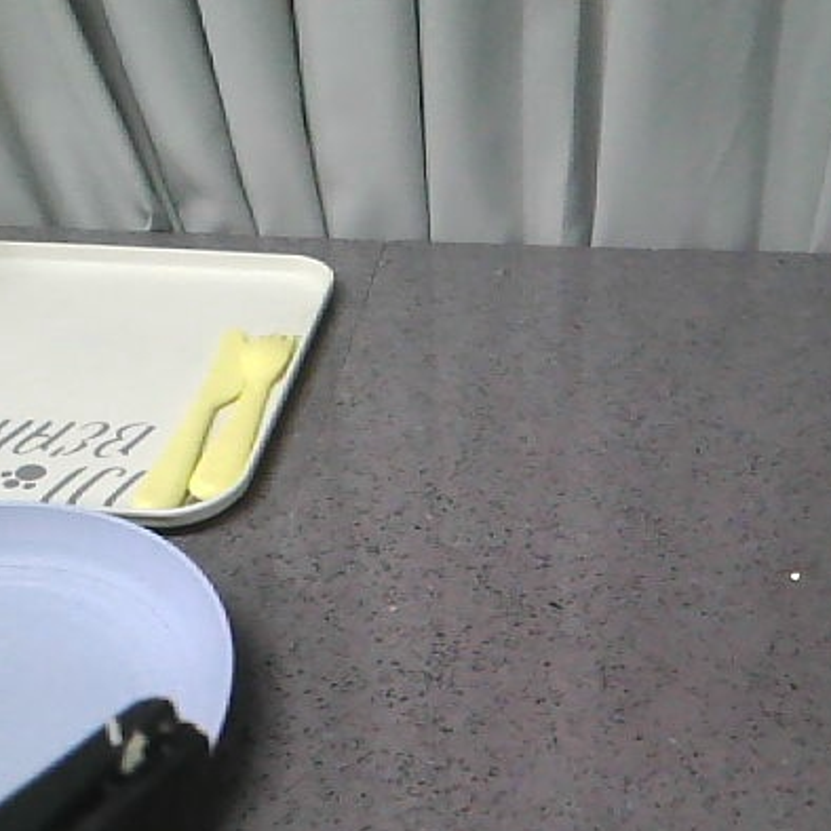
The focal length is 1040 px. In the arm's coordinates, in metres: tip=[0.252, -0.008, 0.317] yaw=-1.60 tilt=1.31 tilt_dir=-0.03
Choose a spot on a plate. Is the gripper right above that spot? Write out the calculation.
Plate: at (9, 625)
Going straight down, the gripper lands: below the image
Error right in the image ≈ -0.209 m
Error up in the image ≈ 0.227 m
Image right, in the arm's axes = (cos(yaw), sin(yaw)) = (cos(-1.60), sin(-1.60)) = (-0.029, -1.000)
Image up, in the arm's axes = (-sin(yaw), cos(yaw)) = (1.000, -0.029)
Move = error right × image right + error up × image up = -0.209 × (-0.029, -1.000) + 0.227 × (1.000, -0.029) = (0.233, 0.202) m
Target = tip + move = (0.252, -0.008) + (0.233, 0.202) = (0.485, 0.194) m
Distance to move = √(0.233² + 0.202²) = 0.308 m
Lined up (within 0.02 m)? 0.308 ≥ 0.02, so no
